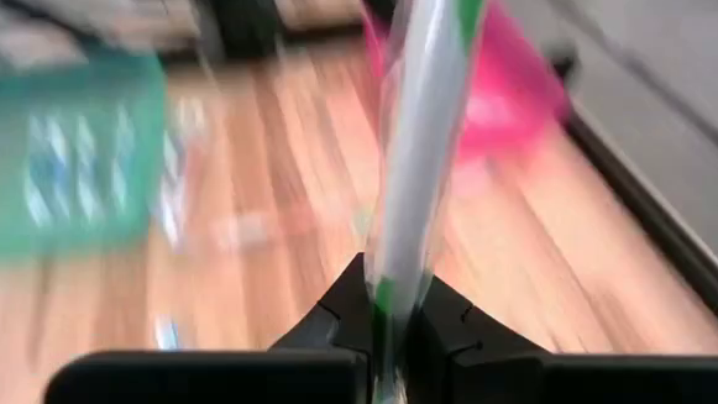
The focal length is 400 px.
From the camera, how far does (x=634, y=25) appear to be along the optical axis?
7.275 feet

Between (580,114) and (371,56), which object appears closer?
(580,114)

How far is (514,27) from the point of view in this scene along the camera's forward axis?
534 millimetres

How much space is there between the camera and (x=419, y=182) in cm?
7.1

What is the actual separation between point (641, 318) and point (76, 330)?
50.2cm

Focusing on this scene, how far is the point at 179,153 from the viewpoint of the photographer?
46.7 cm

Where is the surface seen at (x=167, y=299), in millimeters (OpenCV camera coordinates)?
(-177, 90, 365)

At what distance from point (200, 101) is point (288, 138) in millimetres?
143

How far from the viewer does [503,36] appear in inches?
22.11

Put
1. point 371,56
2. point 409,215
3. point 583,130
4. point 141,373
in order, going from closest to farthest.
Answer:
1. point 141,373
2. point 409,215
3. point 583,130
4. point 371,56

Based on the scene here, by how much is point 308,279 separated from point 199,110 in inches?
11.32

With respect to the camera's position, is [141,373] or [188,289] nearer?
[141,373]

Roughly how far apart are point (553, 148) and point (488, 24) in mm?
233

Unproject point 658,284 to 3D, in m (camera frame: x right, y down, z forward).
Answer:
(0.279, 0.077, 0.382)

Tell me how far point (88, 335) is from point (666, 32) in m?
2.811

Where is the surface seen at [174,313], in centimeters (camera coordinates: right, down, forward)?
(-16.7, 10.1, 35.7)

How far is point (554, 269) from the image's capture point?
390 mm

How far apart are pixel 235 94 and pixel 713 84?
2.321m

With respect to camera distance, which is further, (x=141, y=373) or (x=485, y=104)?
(x=485, y=104)

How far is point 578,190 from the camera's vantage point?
1.470 ft

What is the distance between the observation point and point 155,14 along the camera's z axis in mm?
642

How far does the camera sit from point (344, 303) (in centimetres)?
7.5

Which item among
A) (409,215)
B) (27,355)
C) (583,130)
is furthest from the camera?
(583,130)
